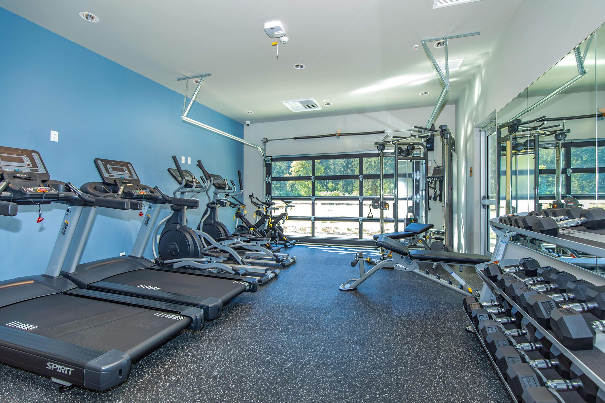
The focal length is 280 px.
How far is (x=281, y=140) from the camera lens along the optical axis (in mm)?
7016

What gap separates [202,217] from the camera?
4805 millimetres

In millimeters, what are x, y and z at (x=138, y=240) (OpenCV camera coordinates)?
(-2106, 506, 3547)

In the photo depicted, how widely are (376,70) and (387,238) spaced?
2651 millimetres

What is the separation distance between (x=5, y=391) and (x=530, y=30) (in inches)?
189

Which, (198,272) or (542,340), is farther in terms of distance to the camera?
(198,272)

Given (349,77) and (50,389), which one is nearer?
(50,389)

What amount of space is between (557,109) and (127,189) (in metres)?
4.12

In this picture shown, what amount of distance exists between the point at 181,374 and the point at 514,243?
264 centimetres

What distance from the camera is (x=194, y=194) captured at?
16.2 ft

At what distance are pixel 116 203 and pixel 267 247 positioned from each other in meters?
3.11

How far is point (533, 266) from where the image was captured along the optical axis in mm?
1707

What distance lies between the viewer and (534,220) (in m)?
1.53

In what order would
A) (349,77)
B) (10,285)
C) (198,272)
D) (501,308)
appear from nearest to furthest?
(501,308) < (10,285) < (198,272) < (349,77)

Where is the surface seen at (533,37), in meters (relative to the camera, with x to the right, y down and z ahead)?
(2.14, -1.52, 2.56)

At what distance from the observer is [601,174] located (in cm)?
163

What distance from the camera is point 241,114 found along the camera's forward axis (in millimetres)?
6465

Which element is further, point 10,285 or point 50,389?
point 10,285

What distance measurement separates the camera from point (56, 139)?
10.6 feet

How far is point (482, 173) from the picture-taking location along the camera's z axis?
4215 mm

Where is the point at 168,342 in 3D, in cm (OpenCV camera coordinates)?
(-103, 109, 213)

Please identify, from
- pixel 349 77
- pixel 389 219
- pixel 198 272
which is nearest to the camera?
pixel 198 272

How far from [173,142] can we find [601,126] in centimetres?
526
